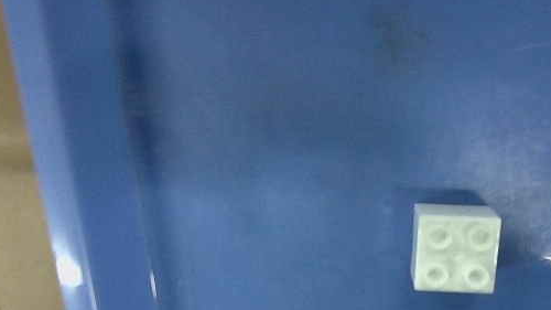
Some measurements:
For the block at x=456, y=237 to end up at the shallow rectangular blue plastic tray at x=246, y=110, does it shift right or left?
Left
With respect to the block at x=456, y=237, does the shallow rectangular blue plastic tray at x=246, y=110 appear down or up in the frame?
Up
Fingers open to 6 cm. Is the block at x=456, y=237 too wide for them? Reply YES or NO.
NO
